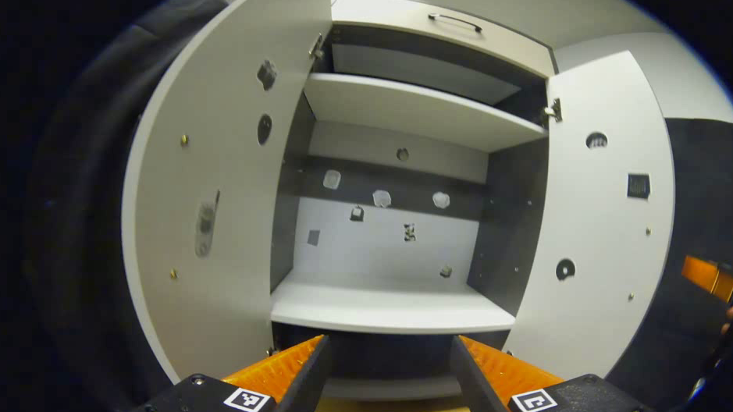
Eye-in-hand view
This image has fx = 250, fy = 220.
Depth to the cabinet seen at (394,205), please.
Around 611 mm
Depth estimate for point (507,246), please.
Around 472 mm
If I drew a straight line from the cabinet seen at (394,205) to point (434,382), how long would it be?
Around 478 mm
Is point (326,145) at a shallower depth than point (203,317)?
Nope
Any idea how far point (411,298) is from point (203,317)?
Around 415 mm
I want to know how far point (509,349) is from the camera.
Around 335 mm
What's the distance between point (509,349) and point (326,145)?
Around 655 mm
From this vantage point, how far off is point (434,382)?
Around 377 mm
